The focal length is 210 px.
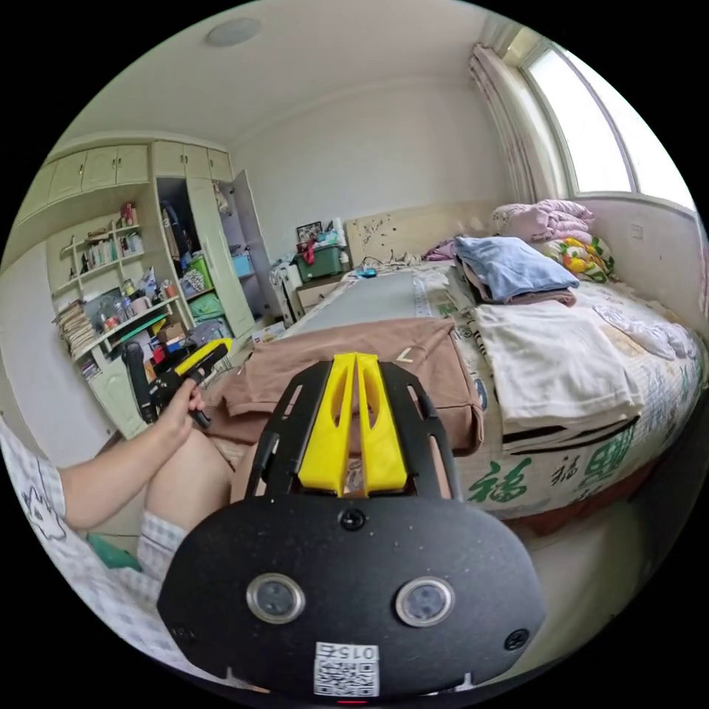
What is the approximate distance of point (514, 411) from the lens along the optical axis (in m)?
0.260

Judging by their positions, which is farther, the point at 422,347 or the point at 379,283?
the point at 379,283

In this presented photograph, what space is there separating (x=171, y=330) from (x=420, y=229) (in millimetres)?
3194

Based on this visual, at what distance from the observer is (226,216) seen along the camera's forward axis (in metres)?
2.477

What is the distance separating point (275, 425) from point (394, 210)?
2912mm

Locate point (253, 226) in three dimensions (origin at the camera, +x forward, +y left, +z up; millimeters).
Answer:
(2597, 1559, 2019)

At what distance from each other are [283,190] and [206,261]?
1.475 m

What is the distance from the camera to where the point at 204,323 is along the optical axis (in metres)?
1.757

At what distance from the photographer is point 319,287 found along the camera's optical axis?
2309mm

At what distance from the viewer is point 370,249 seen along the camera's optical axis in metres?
2.465

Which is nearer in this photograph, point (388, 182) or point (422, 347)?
point (422, 347)

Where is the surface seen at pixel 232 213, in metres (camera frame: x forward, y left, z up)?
(2.529, 1.985, 2.324)

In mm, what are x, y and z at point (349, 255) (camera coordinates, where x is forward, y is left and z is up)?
(2560, 73, 1361)

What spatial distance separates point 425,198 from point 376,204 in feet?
2.070

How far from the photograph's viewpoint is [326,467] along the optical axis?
0.062 meters

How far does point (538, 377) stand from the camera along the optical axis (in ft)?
0.939

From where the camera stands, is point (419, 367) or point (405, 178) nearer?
point (419, 367)

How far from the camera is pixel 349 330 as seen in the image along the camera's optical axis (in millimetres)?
623

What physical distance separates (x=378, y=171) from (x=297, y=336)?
269.2cm

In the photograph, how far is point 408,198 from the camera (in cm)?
212.0

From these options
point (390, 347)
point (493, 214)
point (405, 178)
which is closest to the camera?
point (390, 347)

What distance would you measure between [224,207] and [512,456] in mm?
3979

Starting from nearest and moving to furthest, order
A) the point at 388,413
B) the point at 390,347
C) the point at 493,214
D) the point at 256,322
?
1. the point at 388,413
2. the point at 390,347
3. the point at 493,214
4. the point at 256,322
